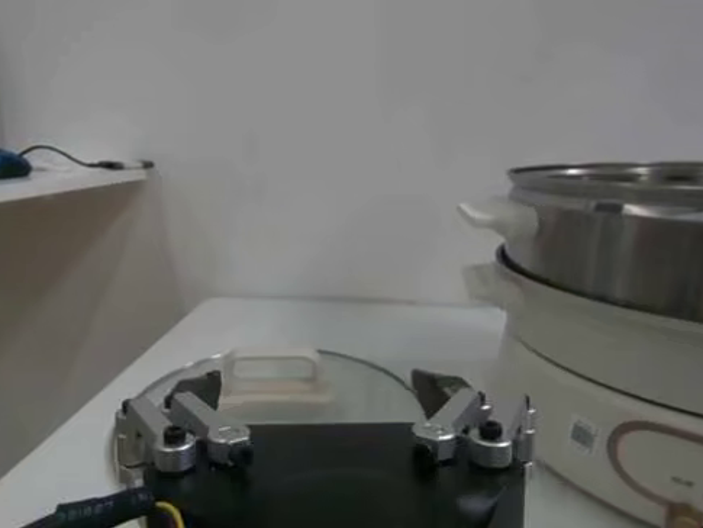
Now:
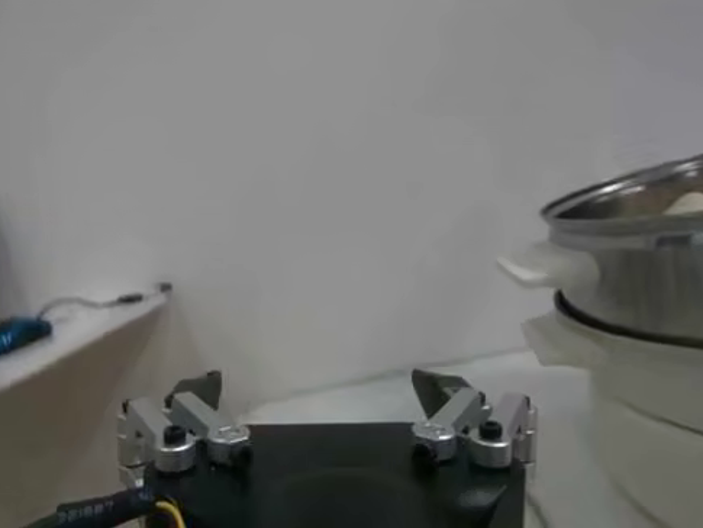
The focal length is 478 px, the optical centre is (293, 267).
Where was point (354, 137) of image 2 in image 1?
[365, 65]
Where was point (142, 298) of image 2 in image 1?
[124, 167]
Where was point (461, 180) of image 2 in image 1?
[452, 136]
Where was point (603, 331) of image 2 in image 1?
[526, 277]
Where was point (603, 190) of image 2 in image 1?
[569, 171]
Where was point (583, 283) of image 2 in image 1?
[522, 234]
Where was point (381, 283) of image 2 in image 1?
[352, 213]
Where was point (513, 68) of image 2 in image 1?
[533, 40]
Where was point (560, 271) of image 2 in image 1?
[506, 219]
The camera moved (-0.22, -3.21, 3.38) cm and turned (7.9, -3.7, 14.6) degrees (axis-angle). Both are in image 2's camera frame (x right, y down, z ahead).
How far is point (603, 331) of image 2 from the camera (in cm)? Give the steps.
Match in image 1: (526, 277)
Lens distortion: small
Corrected for the turn = (526, 277) rotated by (-7.9, 3.7, -14.6) degrees = (569, 279)
Parallax in y = 279 - 331 = -52 px
Pixels from centre = 279 - 267 = 12 px
Depth = (focal length · move down - pixels from centre · move ahead) / parallax = (478 · (-3.21) - 12 · 3.38) / (-52) = (-1534.38 - 40.56) / (-52) = -1574.94 / (-52) = 30.3 cm
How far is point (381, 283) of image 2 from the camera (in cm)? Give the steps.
Match in image 1: (352, 213)
Lens distortion: small
Corrected for the turn = (352, 213) rotated by (-7.9, 3.7, -14.6) degrees = (375, 261)
Parallax in y = 261 - 283 = -22 px
Pixels from centre = 261 - 267 = -6 px
Depth = (focal length · move down - pixels from centre · move ahead) / parallax = (478 · (-3.21) - (-6) · 3.38) / (-22) = (-1534.38 - (-20.28)) / (-22) = -1514.1 / (-22) = 68.8 cm
